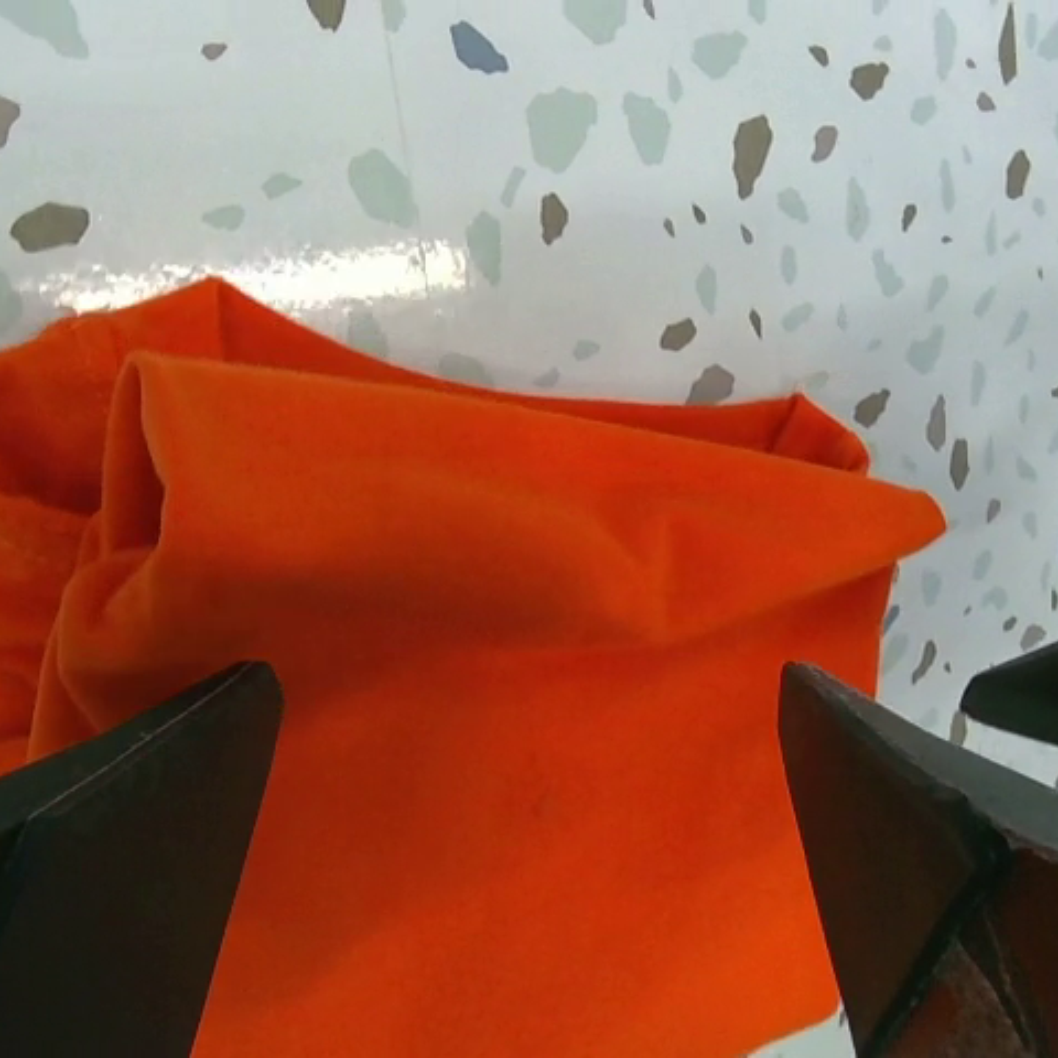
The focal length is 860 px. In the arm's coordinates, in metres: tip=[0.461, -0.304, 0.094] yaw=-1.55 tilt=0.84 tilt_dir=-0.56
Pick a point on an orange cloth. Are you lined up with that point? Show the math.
Orange cloth: at (525, 611)
Going straight down, the gripper lands at: (453, 636)
Offset right in the picture ≈ 0.013 m
Offset up in the picture ≈ 0.005 m
Picture right, in the arm's axes = (cos(yaw), sin(yaw)) = (cos(-1.55), sin(-1.55)) = (0.021, -1.000)
Picture up, in the arm's axes = (-sin(yaw), cos(yaw)) = (1.000, 0.021)
Move = offset right * picture right + offset up * picture up = 0.013 * (0.021, -1.000) + 0.005 * (1.000, 0.021) = (0.005, -0.013) m
Goal = tip + move = (0.461, -0.304) + (0.005, -0.013) = (0.466, -0.317) m
Length of the move = sqrt(0.005^2 + (-0.013)^2) = 0.014 m
Lined up (within 0.02 m)? 0.014 < 0.02, so yes
